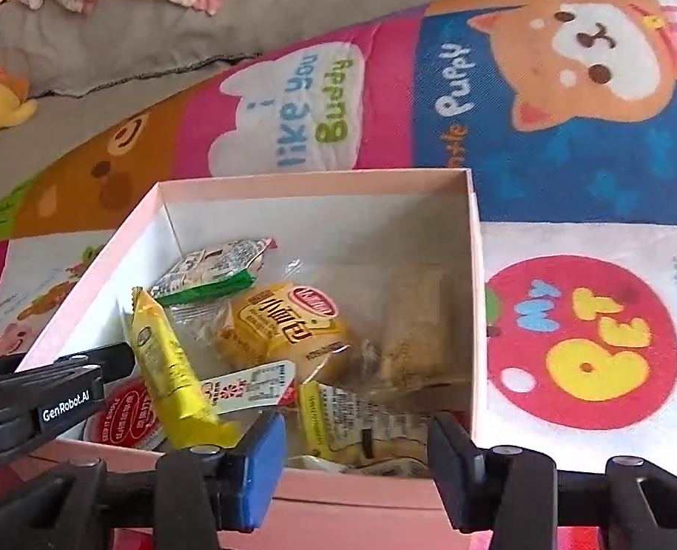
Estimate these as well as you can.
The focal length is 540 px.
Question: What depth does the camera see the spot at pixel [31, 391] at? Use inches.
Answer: 6.8

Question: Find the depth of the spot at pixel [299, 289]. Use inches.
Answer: 11.2

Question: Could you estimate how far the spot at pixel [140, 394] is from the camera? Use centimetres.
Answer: 27.7

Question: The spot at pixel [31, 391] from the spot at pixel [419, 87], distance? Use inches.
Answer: 12.7

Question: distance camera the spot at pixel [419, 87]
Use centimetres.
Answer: 38.2

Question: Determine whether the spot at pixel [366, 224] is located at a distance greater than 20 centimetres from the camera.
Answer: Yes

